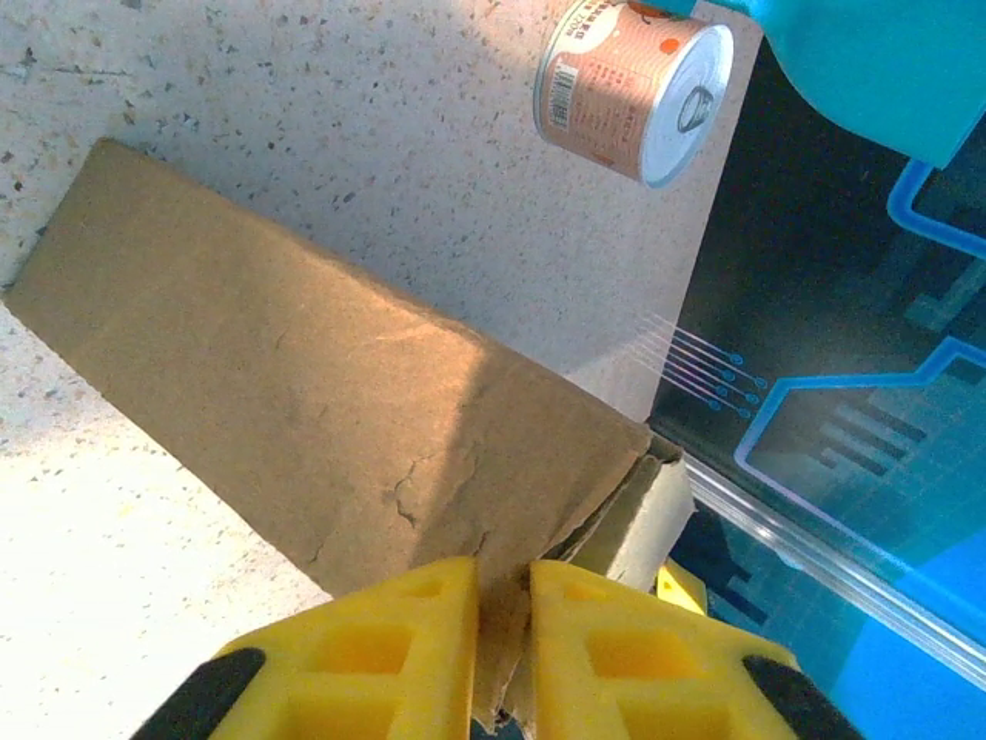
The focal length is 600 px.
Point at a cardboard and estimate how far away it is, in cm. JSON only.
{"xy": [385, 443], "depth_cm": 11.0}
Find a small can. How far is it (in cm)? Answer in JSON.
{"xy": [632, 77], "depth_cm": 25.4}
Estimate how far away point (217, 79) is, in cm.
16.8
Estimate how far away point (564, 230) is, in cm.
38.8
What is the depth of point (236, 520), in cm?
28.2
